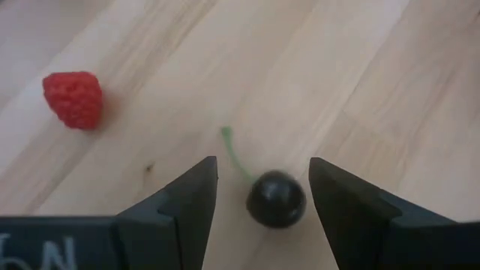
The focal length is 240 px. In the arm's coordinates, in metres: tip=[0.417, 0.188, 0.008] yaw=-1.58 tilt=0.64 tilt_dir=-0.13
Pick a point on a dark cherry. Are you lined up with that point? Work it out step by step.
Dark cherry: at (277, 199)
Going straight down, the gripper lands at: (259, 177)
Gap right in the picture ~ 0.007 m
Gap up in the picture ~ -0.010 m
Picture right, in the arm's axes = (cos(yaw), sin(yaw)) = (cos(-1.58), sin(-1.58)) = (-0.009, -1.000)
Picture up, in the arm's axes = (-sin(yaw), cos(yaw)) = (1.000, -0.009)
Move = gap right * picture right + gap up * picture up = 0.007 * (-0.009, -1.000) + (-0.010) * (1.000, -0.009) = (-0.010, -0.007) m
New position = tip + move = (0.417, 0.188) + (-0.010, -0.007) = (0.407, 0.181) m
Length of the move = sqrt((-0.010)**2 + (-0.007)**2) = 0.012 m
Lined up (within 0.02 m)? 0.012 < 0.02, so yes
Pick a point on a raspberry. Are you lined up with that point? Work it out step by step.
Raspberry: at (73, 99)
Going straight down, the gripper lands at: (259, 177)
Gap right in the picture ~ -0.083 m
Gap up in the picture ~ 0.030 m
Picture right, in the arm's axes = (cos(yaw), sin(yaw)) = (cos(-1.58), sin(-1.58)) = (-0.009, -1.000)
Picture up, in the arm's axes = (-sin(yaw), cos(yaw)) = (1.000, -0.009)
Move = gap right * picture right + gap up * picture up = -0.083 * (-0.009, -1.000) + 0.030 * (1.000, -0.009) = (0.031, 0.083) m
New position = tip + move = (0.417, 0.188) + (0.031, 0.083) = (0.448, 0.271) m
Length of the move = sqrt(0.031**2 + 0.083**2) = 0.089 m
Lined up (within 0.02 m)? 0.089 >= 0.02, so no
